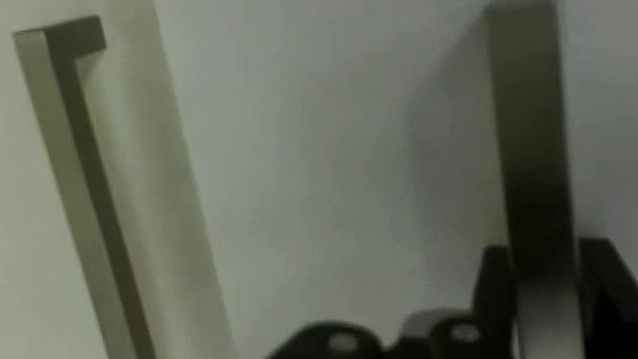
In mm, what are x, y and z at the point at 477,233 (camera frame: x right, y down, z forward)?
(36, 12, 183)

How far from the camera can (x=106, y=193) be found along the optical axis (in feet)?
0.967

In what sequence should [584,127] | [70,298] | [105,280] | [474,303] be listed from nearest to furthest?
[474,303]
[584,127]
[105,280]
[70,298]

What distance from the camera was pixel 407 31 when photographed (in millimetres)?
174

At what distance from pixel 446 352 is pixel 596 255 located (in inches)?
2.09

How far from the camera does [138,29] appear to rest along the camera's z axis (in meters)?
0.305

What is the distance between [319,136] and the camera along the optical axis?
0.187 meters

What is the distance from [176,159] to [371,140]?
148 mm

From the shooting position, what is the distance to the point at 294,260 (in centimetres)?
19.9

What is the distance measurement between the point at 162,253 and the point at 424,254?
16.7 centimetres

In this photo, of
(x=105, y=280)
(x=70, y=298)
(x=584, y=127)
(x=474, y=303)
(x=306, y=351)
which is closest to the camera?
(x=306, y=351)

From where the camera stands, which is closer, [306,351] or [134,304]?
[306,351]

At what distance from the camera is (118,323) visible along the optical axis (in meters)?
0.303

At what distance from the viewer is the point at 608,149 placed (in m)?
0.170

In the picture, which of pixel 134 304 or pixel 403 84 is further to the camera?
pixel 134 304

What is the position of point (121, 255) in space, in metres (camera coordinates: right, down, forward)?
(-0.071, 0.028, 0.301)

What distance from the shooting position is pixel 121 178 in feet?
1.055

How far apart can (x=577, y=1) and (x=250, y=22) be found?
7.1cm

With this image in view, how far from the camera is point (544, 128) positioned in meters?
0.147

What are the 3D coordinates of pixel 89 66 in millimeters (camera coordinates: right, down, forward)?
(-85, -42, 313)

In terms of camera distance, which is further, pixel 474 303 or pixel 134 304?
pixel 134 304

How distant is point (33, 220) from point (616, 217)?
249 mm

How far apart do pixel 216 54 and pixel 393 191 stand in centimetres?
5.1
